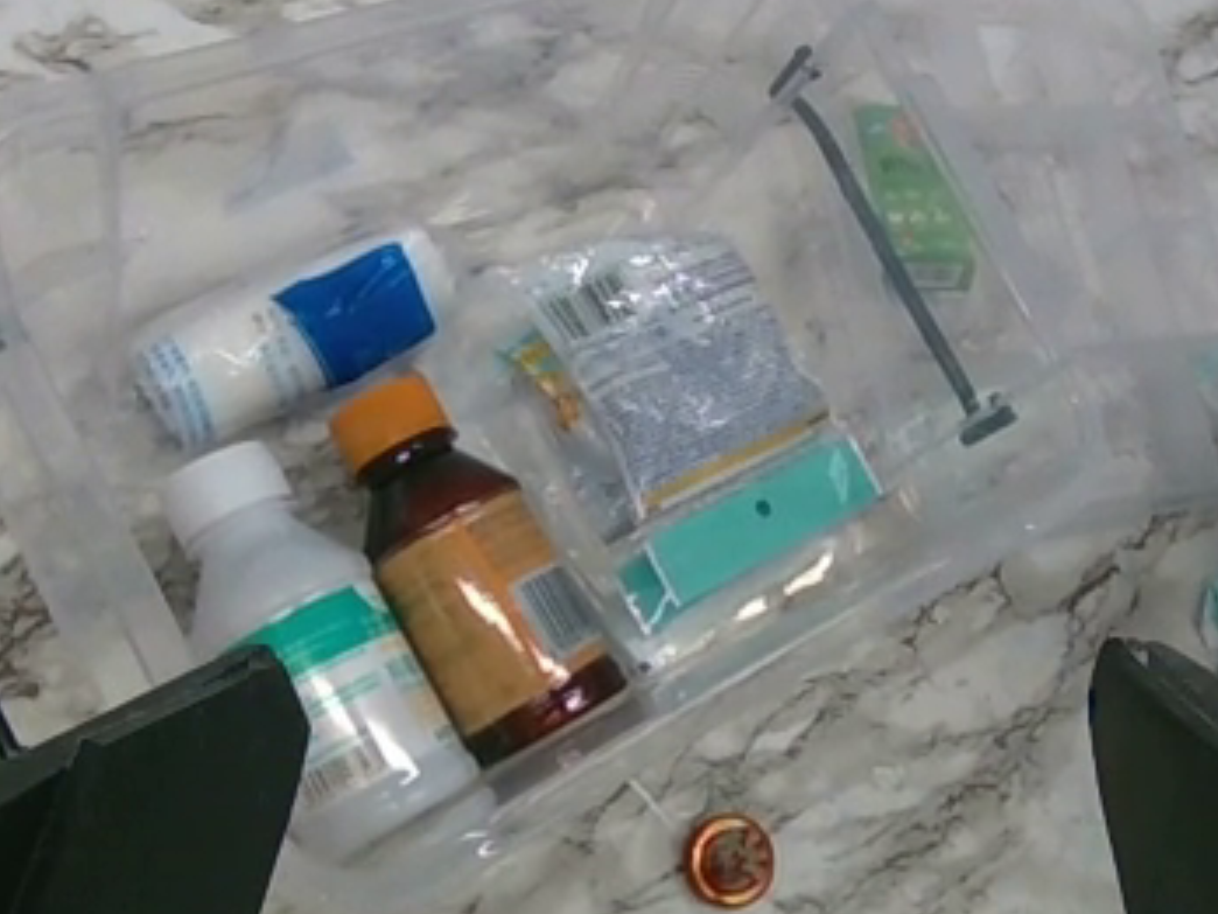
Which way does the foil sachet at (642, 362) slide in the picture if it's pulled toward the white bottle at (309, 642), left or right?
Left
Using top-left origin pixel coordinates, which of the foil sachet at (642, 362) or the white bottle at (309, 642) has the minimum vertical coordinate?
The foil sachet
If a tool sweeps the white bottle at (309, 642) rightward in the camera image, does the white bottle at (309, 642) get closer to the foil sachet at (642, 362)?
Yes
